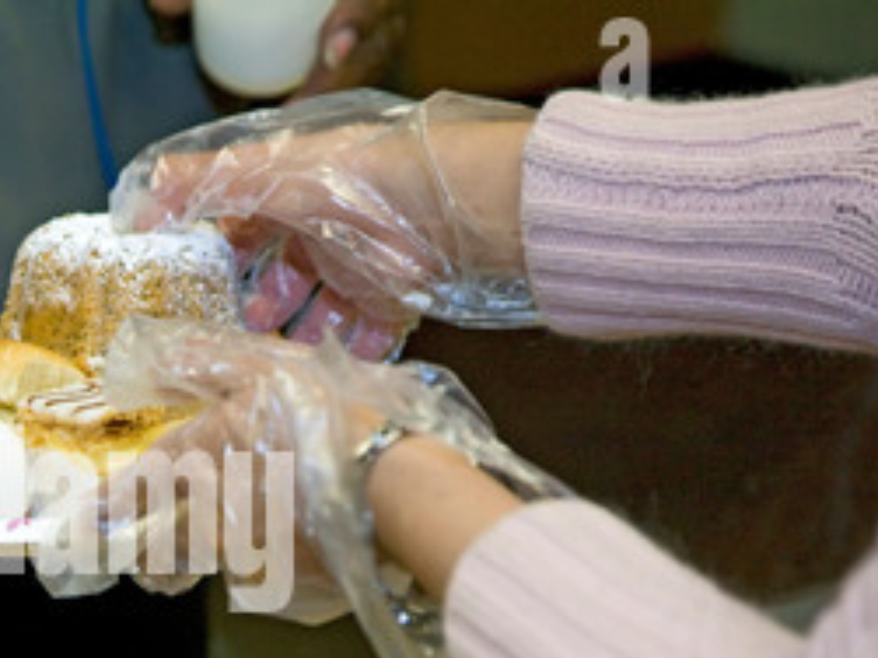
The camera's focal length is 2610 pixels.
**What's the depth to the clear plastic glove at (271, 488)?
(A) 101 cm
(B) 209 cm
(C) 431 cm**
A

